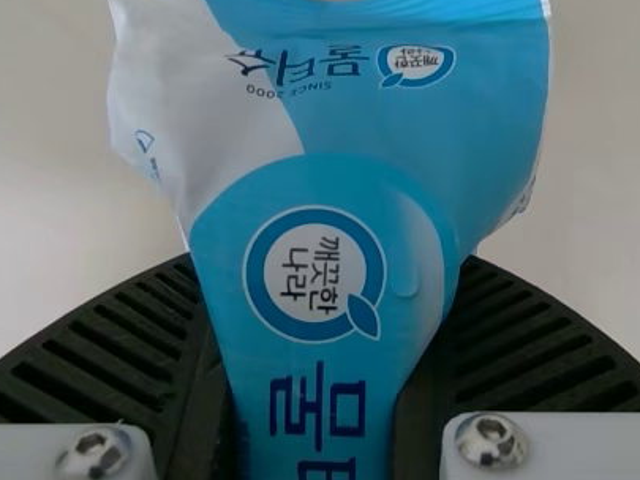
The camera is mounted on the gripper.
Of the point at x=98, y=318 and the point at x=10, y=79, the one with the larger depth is the point at x=10, y=79.
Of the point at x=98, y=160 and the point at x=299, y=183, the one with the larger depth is the point at x=98, y=160.
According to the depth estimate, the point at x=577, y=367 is 84mm from the camera.
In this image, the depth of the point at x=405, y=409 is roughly 83mm.
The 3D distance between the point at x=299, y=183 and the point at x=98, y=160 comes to 108mm.
